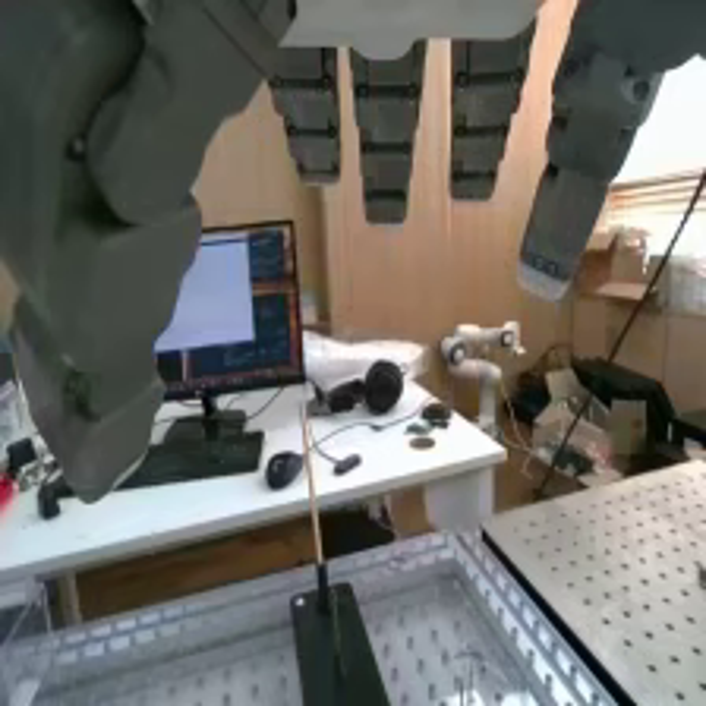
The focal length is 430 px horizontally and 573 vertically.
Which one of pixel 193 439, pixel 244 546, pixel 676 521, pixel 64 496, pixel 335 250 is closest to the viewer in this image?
pixel 676 521

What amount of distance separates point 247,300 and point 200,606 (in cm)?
71.1

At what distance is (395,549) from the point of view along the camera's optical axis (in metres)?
0.54

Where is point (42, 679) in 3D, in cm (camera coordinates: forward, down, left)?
(41.2, 23.7, 30.2)

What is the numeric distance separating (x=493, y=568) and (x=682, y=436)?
7.093 feet

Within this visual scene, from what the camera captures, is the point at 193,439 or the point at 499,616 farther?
the point at 193,439

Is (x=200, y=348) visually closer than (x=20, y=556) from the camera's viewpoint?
No

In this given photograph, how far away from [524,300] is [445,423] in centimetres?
238.0

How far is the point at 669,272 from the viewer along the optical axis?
2.57 m

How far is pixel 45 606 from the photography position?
0.43 meters

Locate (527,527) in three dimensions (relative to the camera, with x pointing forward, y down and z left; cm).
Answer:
(56.1, 17.4, -22.2)

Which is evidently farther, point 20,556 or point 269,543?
point 269,543

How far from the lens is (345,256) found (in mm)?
2798

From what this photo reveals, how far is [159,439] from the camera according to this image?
1.08 m

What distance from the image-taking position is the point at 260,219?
275.9 cm

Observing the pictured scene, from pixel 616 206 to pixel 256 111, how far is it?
2584 mm

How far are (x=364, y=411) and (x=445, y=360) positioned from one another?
1.73 meters

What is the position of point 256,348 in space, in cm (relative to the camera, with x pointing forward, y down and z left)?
(111.2, -0.6, 25.9)

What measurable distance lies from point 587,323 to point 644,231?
57.7cm

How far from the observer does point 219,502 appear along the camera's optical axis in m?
0.82

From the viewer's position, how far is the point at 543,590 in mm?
463

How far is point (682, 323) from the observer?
2.50m

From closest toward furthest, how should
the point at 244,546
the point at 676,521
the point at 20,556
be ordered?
the point at 676,521 < the point at 20,556 < the point at 244,546
